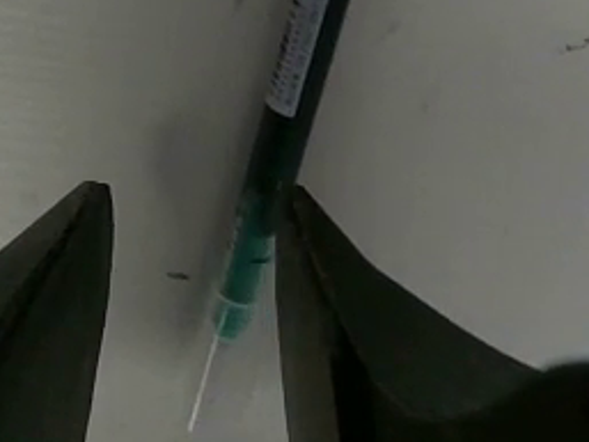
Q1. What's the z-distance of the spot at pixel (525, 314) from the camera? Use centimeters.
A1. 21.0 cm

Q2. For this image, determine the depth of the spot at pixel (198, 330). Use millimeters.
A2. 203 mm

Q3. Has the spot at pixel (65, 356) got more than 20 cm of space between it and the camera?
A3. No

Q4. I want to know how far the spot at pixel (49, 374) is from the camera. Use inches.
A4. 4.1 in

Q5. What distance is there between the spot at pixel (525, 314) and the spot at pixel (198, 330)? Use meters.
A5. 0.074 m

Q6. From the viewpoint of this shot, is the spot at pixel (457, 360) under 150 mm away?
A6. Yes

